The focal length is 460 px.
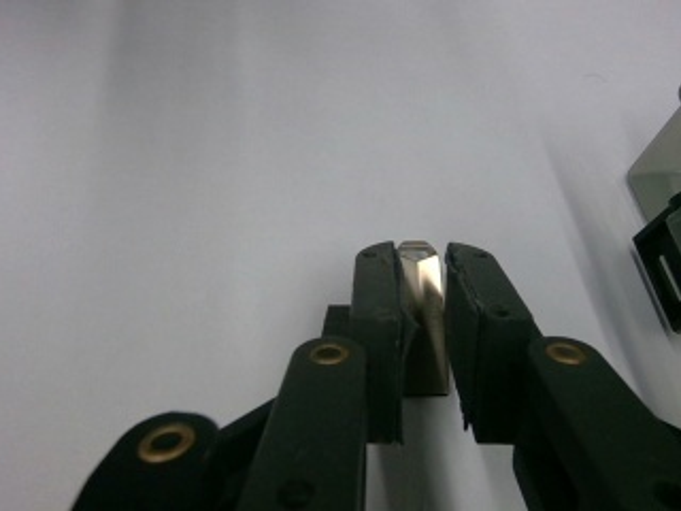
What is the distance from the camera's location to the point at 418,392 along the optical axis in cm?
9.9

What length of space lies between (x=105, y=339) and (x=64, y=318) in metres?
0.012

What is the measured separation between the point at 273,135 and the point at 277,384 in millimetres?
74

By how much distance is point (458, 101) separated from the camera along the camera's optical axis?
0.480ft

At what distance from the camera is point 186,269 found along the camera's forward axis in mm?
121

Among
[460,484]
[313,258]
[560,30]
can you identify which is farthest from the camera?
[560,30]

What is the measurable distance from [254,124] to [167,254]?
0.048m

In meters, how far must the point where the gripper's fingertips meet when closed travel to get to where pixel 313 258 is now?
0.028

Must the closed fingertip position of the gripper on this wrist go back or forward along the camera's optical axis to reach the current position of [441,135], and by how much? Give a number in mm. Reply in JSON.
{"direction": "forward", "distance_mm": 29}

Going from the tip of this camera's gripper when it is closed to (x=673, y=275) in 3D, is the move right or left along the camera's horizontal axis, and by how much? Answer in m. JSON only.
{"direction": "right", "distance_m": 0.061}

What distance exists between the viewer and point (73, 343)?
113 mm

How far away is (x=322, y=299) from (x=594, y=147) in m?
0.097

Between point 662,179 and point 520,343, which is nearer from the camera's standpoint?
point 520,343

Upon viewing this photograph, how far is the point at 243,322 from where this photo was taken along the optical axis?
0.114 meters

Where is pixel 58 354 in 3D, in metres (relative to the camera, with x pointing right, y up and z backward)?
(-0.064, -0.023, -0.112)

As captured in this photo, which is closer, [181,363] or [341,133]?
[181,363]

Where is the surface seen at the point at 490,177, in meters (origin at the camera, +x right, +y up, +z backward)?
(0.044, 0.023, -0.132)

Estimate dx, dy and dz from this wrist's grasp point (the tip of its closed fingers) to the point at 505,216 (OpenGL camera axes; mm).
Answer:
(27, 17, -15)

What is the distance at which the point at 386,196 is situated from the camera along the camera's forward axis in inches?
5.11

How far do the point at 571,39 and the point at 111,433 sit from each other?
18.5 cm

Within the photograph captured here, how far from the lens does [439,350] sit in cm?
9.0

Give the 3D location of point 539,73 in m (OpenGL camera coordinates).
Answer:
(0.068, 0.062, -0.152)

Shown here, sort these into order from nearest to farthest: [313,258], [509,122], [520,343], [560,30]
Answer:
[520,343] < [313,258] < [509,122] < [560,30]

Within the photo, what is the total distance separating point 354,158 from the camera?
0.136 metres

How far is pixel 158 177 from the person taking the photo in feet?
0.442

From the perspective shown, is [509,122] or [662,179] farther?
[509,122]

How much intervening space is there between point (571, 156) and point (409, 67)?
61 mm
